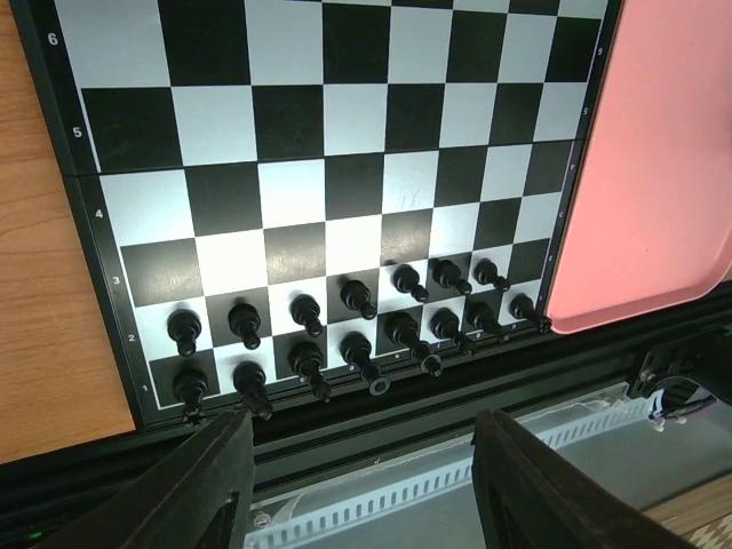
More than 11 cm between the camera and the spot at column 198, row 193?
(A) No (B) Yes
(B)

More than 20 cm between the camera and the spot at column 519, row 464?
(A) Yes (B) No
(B)

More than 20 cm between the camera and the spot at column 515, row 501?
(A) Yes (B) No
(B)

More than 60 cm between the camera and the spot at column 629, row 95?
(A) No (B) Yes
(A)

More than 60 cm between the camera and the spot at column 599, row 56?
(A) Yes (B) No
(B)

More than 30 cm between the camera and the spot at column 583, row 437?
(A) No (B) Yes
(B)

